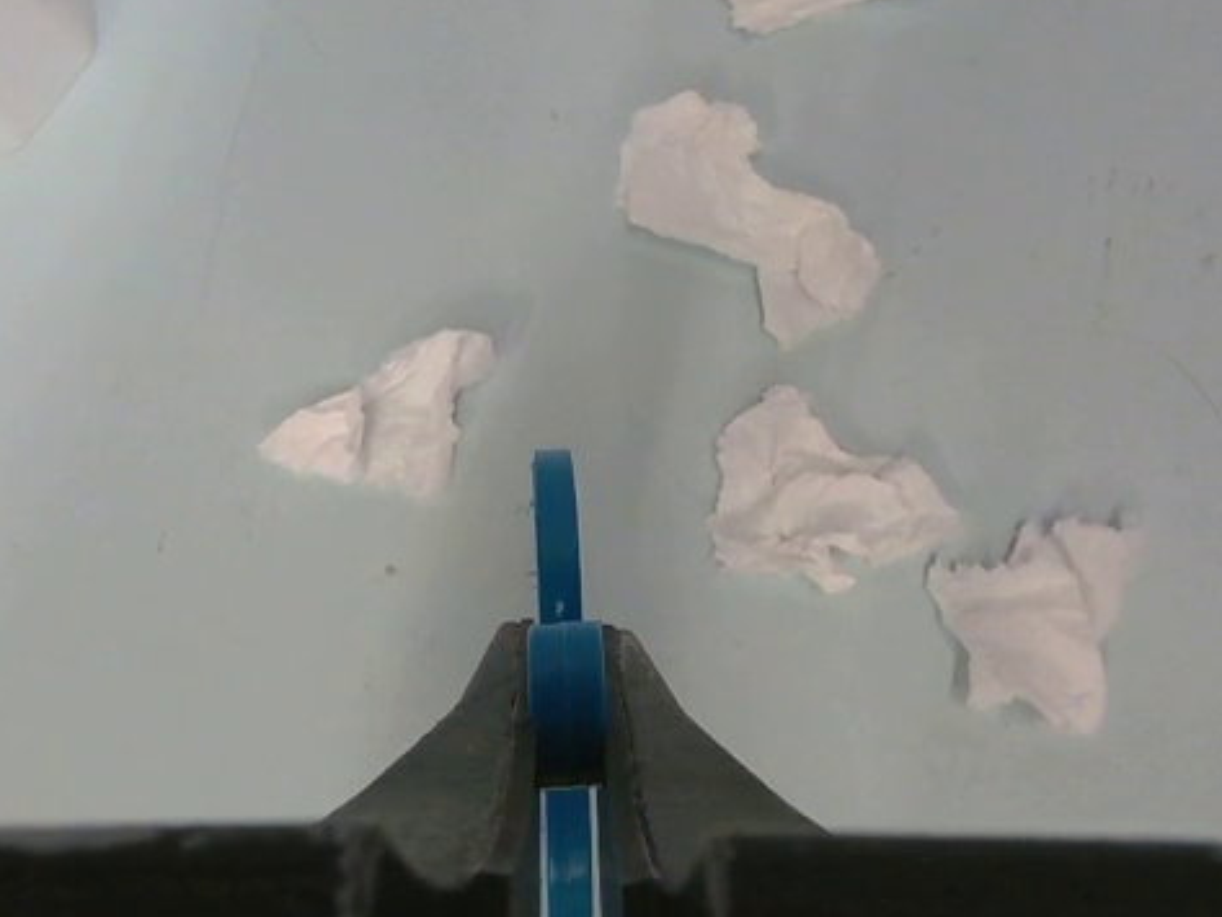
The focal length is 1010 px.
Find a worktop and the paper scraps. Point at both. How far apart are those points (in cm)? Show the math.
Worktop: at (83, 631), depth ~ 42.1 cm
Paper scraps: at (817, 497), depth ~ 38.0 cm
Difference in the image plane ~ 30.2 cm
Depth difference = 42.1 - 38.0 = 4.1 cm
Distance = sqrt(difference in the image plane**2 + depth difference**2) = sqrt(30.2**2 + 4.1**2) = 30.5 cm
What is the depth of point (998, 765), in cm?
34.6
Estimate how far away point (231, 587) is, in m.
0.415
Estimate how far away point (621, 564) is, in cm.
38.9
